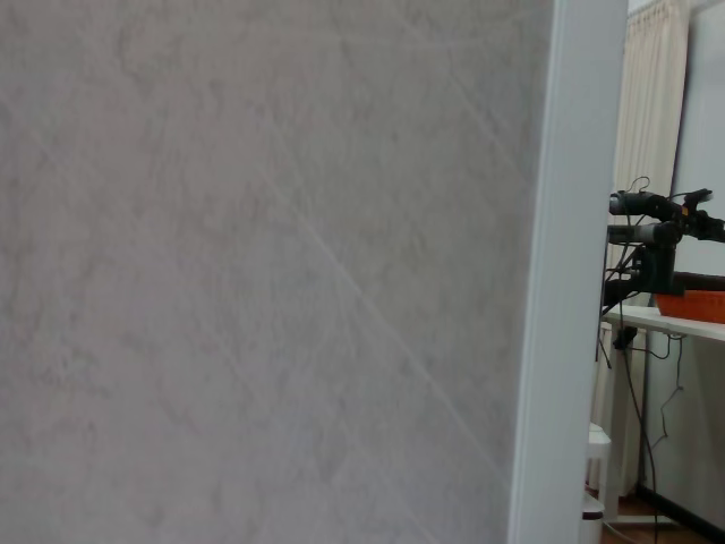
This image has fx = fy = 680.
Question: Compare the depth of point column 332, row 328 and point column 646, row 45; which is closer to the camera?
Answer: Point column 332, row 328.

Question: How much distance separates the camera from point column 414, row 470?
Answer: ~524 millimeters.

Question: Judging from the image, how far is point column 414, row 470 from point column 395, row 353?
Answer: ~93 millimeters.

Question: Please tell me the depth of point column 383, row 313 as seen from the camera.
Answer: ~508 millimeters.

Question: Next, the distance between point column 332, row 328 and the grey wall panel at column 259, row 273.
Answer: ~66 millimeters.

